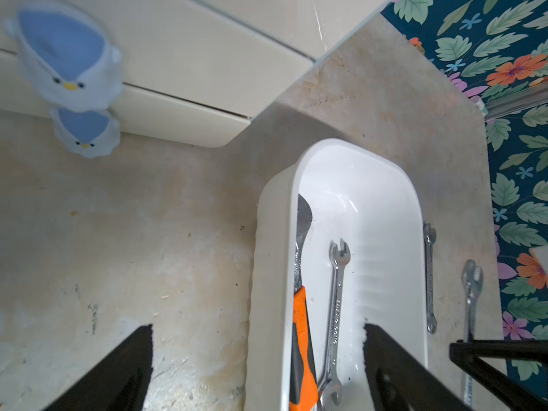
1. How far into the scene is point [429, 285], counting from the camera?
35.4 cm
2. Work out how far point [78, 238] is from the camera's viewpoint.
13.2 cm
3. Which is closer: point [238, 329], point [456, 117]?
Point [238, 329]
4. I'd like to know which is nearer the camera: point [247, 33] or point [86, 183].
Point [247, 33]
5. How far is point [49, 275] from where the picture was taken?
12.3 cm
